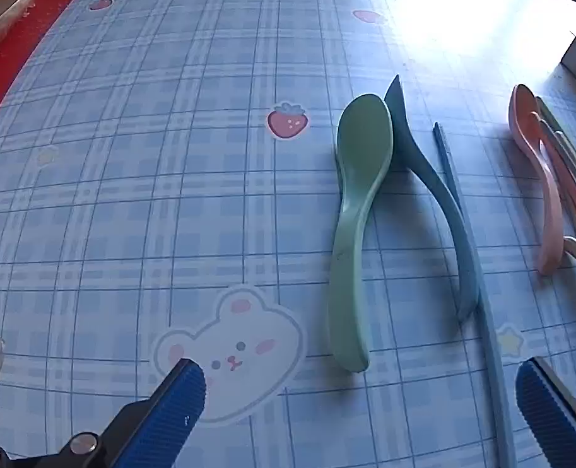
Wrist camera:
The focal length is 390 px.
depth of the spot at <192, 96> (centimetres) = 24.1
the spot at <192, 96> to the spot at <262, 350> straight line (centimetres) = 16.8
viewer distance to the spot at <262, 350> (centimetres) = 16.5
